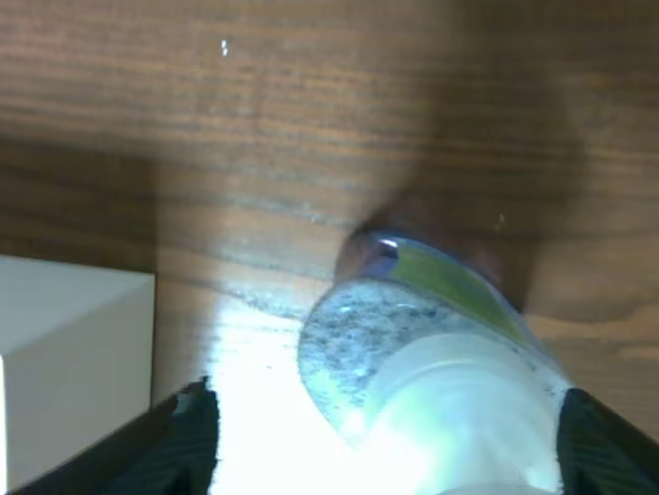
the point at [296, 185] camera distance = 21.7 centimetres.
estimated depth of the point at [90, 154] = 22.6 centimetres.
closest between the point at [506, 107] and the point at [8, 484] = The point at [8, 484].
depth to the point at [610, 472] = 7.0 centimetres.
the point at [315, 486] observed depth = 24.1 centimetres.
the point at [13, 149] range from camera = 23.0 centimetres.
